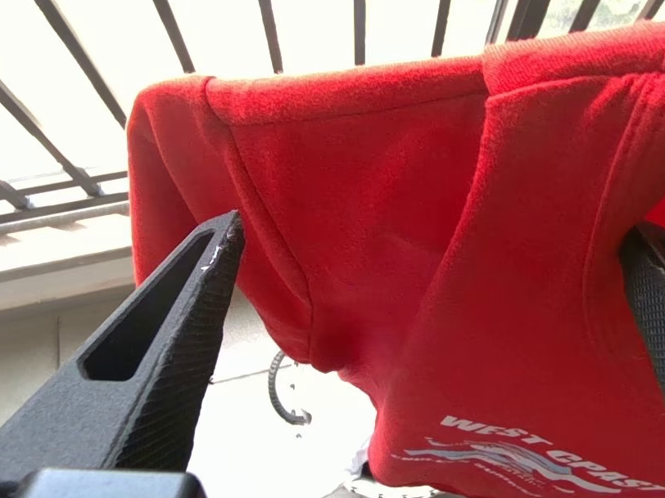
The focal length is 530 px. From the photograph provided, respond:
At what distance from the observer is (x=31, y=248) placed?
1106 millimetres

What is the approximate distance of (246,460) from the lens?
1.197 m

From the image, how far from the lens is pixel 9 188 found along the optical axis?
100.2 centimetres

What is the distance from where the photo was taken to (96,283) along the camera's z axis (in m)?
1.235

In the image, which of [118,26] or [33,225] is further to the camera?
[33,225]

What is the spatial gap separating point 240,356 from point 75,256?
419 mm

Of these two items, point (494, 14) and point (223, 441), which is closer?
point (494, 14)

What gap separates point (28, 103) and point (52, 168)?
0.186m

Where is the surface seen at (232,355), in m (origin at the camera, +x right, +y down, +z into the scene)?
(-0.234, 0.251, 1.279)

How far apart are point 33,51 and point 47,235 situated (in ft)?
1.469

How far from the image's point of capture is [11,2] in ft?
2.306

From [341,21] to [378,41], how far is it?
0.250 feet

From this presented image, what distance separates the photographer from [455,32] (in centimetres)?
87.8

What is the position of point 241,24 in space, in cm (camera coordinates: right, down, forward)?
(-13.1, -32.5, 78.3)

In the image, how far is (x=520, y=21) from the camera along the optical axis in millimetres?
845

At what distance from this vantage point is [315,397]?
0.893 meters

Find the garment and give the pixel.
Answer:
[484, 277]
